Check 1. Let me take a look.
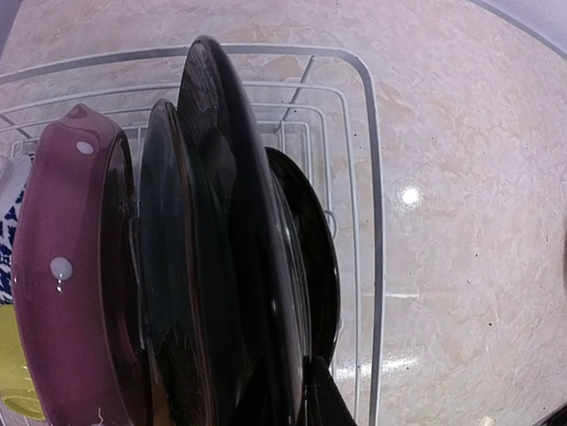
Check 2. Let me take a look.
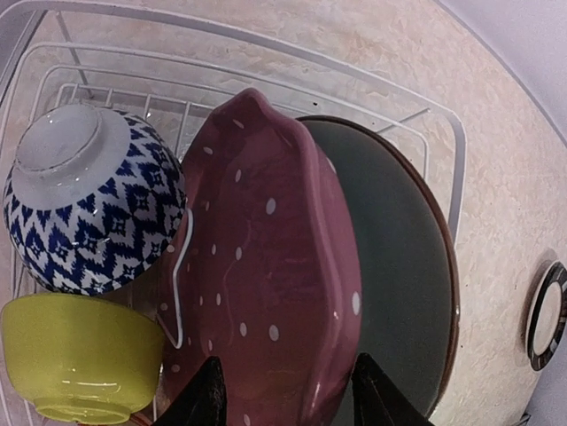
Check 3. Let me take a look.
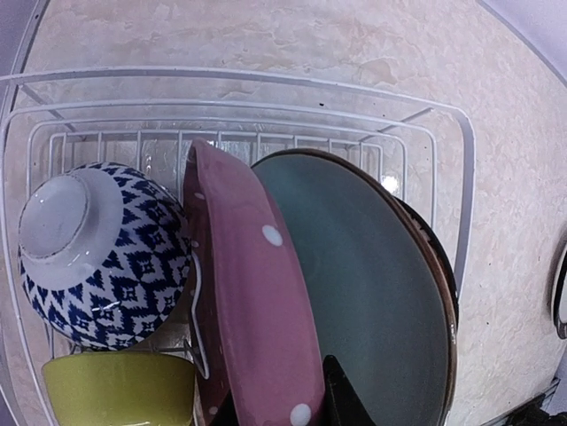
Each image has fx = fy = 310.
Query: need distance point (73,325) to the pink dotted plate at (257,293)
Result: 11.6 centimeters
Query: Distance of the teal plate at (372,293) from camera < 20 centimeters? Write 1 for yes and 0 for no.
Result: 1
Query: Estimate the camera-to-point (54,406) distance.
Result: 13.1 centimeters
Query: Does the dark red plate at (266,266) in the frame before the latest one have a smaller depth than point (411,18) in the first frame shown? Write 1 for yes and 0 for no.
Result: 1
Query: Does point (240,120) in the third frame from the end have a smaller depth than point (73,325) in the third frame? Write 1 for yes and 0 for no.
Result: 1
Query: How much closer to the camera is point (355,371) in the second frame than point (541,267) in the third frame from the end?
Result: 25.6 centimeters
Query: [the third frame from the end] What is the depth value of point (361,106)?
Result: 29.3 centimeters
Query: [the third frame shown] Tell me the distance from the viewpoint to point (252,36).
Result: 24.5 centimeters
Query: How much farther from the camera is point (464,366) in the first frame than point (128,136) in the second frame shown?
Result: 17.3 centimeters
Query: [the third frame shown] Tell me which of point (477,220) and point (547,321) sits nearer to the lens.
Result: point (477,220)
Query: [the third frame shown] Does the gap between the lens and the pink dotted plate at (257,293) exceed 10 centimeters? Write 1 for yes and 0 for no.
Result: 0
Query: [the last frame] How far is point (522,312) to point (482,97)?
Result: 36.8 centimeters
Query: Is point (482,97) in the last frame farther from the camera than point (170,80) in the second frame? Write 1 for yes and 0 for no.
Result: 1
